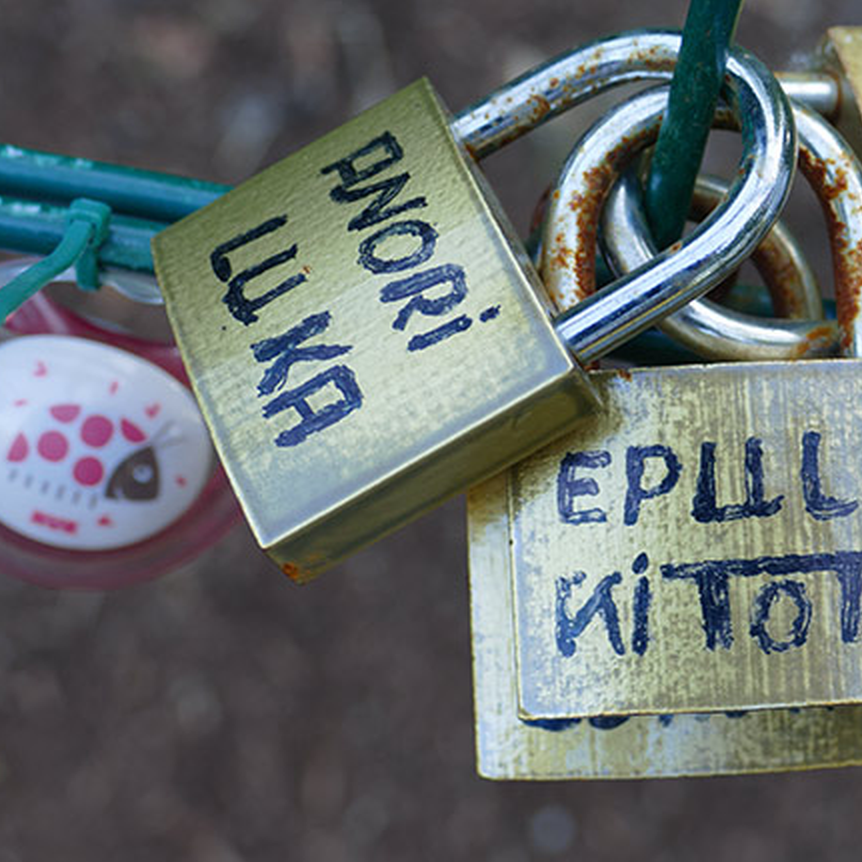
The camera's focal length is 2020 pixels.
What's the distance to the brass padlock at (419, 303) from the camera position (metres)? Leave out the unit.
0.219
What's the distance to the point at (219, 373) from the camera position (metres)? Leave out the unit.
0.222
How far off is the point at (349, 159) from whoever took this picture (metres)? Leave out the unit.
0.231
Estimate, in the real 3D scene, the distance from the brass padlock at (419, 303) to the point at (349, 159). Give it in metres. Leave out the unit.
0.023
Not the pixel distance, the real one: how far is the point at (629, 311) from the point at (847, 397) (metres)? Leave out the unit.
0.027
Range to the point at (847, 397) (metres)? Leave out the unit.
0.227
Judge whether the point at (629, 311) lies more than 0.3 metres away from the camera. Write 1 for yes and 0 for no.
0
